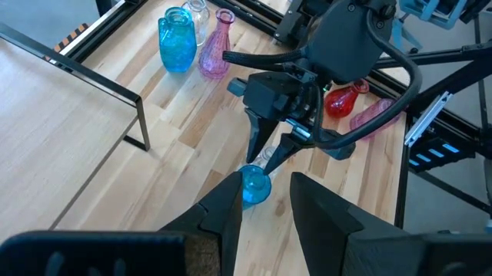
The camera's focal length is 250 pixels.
The teal-blue vase located at (256, 185) lies ahead of the gripper tips, along the gripper axis, by 240 millimetres.
In the tool frame, the teal-blue vase located at (256, 185)'s up/down displacement from the approach line is 140 millimetres down.
